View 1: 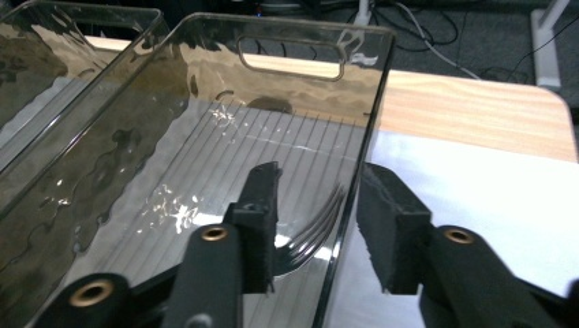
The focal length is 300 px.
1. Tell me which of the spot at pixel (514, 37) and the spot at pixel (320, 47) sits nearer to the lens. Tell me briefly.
The spot at pixel (320, 47) sits closer.
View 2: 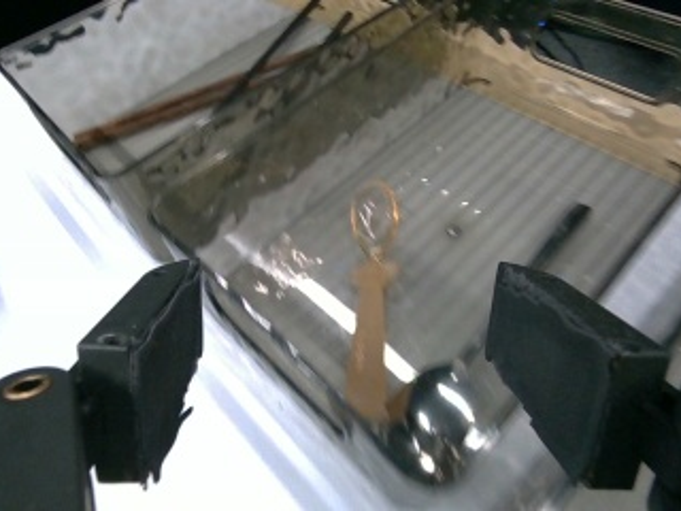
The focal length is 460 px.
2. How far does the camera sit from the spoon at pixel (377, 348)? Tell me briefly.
The spoon at pixel (377, 348) sits about 9.0 inches away.
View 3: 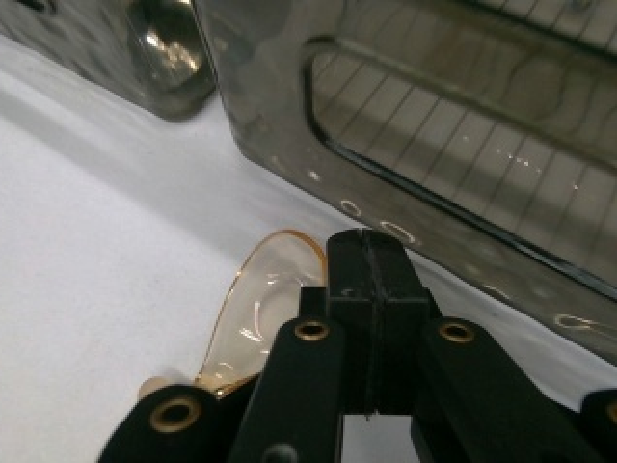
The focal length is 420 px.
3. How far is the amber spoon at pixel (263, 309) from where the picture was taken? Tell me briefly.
I'd say 4.6 inches.
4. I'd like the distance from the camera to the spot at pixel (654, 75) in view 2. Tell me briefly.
It's 10.7 inches away.
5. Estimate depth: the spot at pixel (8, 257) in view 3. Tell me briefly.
Somewhere near 5.1 inches.
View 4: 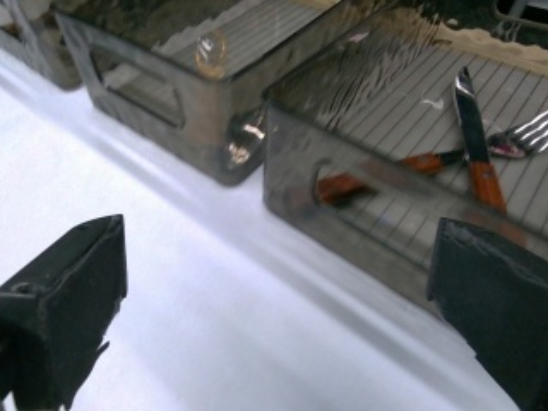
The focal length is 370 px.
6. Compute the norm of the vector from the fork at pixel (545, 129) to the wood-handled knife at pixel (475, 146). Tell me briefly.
I'd say 2.5 inches.
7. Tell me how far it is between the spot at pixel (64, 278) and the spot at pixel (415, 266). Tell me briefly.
Estimated: 5.7 inches.
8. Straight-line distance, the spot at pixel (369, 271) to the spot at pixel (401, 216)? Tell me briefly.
1.8 inches or so.
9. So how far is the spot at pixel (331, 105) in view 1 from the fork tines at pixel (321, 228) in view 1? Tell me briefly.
Looks like 4.1 inches.
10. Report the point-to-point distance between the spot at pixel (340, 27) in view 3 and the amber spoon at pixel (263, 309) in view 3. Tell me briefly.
Estimated: 2.9 inches.
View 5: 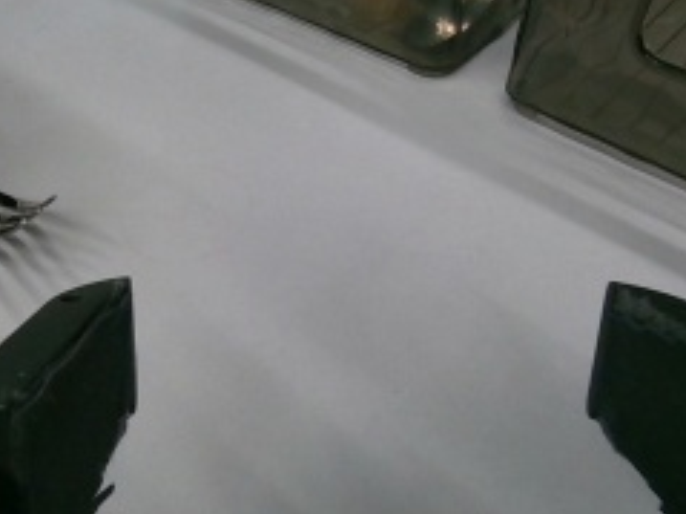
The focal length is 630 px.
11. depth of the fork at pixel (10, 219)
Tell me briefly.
Close to 7.2 inches.
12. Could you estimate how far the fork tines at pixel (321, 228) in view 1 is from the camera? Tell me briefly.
7.5 inches.
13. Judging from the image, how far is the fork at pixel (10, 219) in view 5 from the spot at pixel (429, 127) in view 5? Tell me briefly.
Estimated: 5.2 inches.
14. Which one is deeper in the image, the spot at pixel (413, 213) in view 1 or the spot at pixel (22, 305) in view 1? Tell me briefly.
That's the spot at pixel (22, 305) in view 1.
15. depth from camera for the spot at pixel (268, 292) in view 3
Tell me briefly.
Roughly 4.7 inches from the viewpoint.
